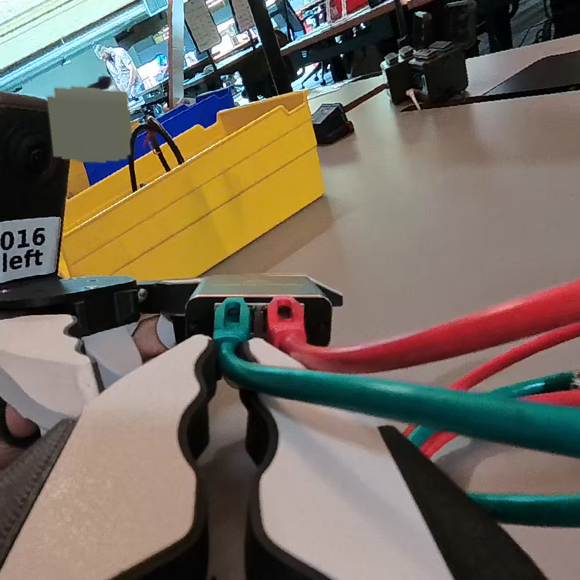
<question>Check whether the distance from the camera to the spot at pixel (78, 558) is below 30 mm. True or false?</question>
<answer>False.</answer>
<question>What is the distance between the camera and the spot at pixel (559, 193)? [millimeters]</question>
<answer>Approximately 369 mm.</answer>
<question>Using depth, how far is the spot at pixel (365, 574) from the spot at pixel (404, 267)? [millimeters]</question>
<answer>Approximately 304 mm.</answer>
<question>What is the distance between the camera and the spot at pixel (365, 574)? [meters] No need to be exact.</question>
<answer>Approximately 0.06 m.</answer>
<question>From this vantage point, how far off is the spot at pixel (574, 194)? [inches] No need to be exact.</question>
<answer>Approximately 14 in.</answer>
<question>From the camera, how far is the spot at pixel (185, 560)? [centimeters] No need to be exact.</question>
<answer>Approximately 6 cm.</answer>
